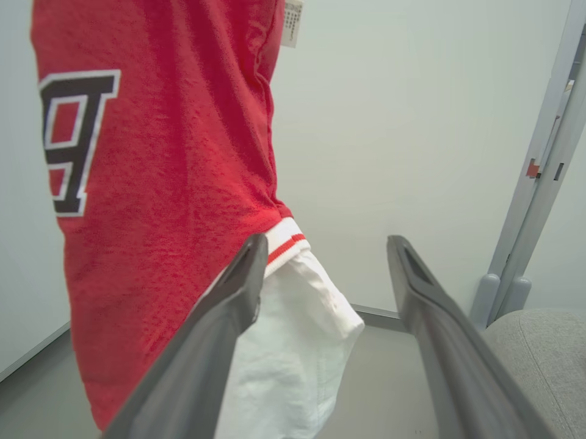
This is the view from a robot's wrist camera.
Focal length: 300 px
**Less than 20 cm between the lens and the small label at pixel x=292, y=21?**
nope

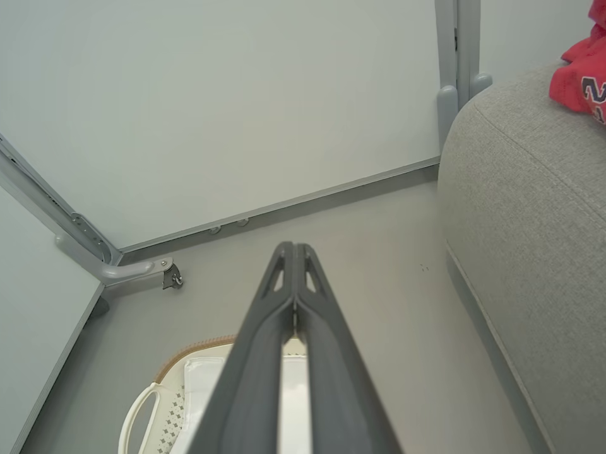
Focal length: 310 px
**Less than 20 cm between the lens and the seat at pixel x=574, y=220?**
nope

